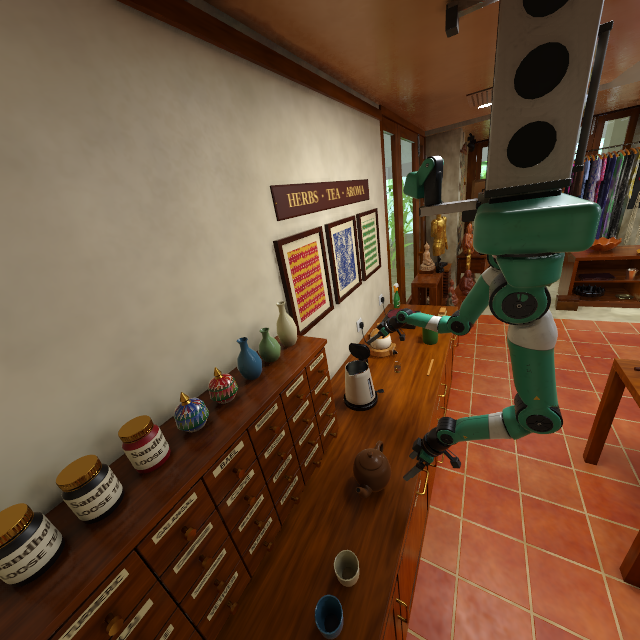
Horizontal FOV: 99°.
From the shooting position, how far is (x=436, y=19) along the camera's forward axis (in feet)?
3.521

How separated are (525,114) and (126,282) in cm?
95.4

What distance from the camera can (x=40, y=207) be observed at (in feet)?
1.729

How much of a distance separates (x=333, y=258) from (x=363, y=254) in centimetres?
46.0

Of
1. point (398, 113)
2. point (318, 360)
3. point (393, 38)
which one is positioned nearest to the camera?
point (318, 360)

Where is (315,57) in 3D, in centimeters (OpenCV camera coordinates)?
(-2.0, -116.6, 119.9)

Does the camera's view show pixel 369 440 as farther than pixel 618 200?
No

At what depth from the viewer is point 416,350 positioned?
1.798m

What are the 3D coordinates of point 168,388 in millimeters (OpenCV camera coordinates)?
(-435, 197, 776)

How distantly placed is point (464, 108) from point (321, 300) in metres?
2.600

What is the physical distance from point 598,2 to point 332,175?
1.154 m

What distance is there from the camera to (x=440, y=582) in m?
1.396

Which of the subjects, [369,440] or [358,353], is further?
[358,353]

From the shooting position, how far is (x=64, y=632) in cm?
41.7

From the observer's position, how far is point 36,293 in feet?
1.741

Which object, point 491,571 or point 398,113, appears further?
point 398,113

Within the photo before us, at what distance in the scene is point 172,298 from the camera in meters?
0.767

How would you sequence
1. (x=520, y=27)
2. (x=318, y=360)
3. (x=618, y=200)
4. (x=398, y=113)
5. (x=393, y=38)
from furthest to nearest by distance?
1. (x=618, y=200)
2. (x=398, y=113)
3. (x=393, y=38)
4. (x=318, y=360)
5. (x=520, y=27)

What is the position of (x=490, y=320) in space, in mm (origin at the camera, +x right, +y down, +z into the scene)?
(2375, 7, 3760)

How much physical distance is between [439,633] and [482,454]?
109.1 cm

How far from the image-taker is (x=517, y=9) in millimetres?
493

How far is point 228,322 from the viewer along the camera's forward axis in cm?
94.6

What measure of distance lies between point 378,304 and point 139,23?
2.028m
